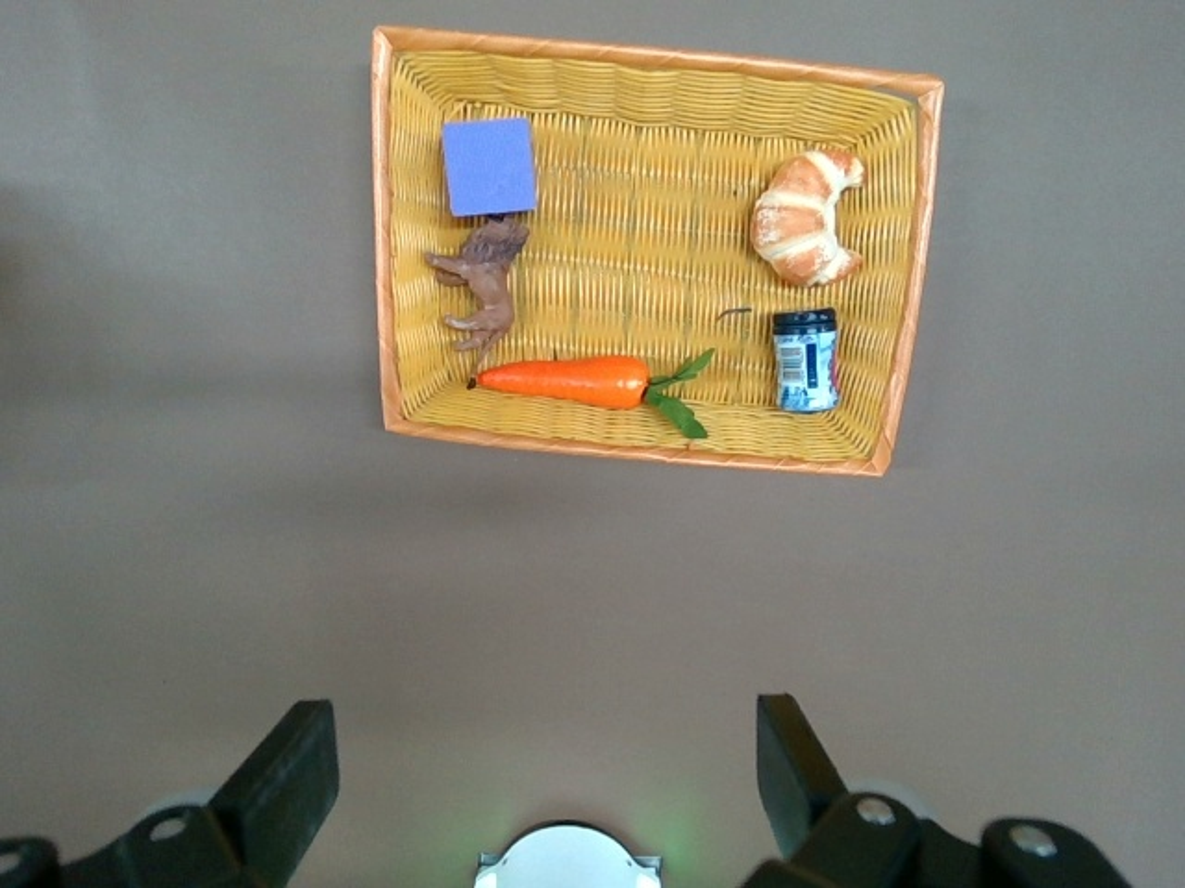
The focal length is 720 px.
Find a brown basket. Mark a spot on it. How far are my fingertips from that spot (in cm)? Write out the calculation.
Where the fingertips would meet: at (550, 707), depth ≈ 16.4 cm
Brown basket: at (660, 143), depth ≈ 55.0 cm
Ahead = object depth − fingertip depth = 55.0 − 16.4 = 38.6 cm
Right of the fingertips ≈ 5.9 cm
Down from the fingertips ≈ -29.4 cm
Total distance = √(ahead² + right² + down²) = √(38.6² + 5.9² + (-29.4)²) = 48.9 cm
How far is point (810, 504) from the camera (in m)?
0.619
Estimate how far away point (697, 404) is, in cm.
59.4
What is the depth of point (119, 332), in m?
0.594
